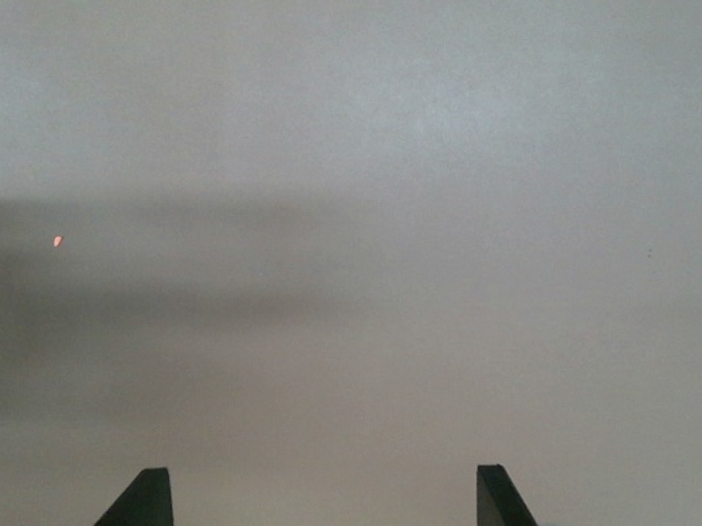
Prompt: Let me know the depth of the surface at (670, 31). Use metres. Reply in plain English.
Response: Roughly 0.520 metres from the viewpoint.

Prompt: The surface at (134, 110) closer than 0.84 metres to the lens?
Response: Yes

Prompt: Please report the distance between the lens and the surface at (556, 514). Use metres. Reply in plain English.
Response: Its depth is about 0.645 metres.

Prompt: please estimate depth for the surface at (635, 137)
Use metres. Reply in plain English.
Response: Approximately 0.543 metres.

Prompt: Which is further into the scene, the surface at (528, 172) or the surface at (657, 495)? Reply in plain English.
Response: I think the surface at (657, 495).

